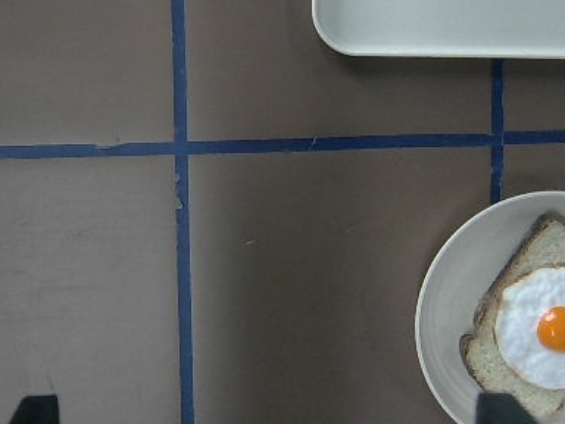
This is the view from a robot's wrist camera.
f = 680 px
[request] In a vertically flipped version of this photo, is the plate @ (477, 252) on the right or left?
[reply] right
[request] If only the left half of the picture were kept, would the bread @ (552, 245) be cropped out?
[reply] yes
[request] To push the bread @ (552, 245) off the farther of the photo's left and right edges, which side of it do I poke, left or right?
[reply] right
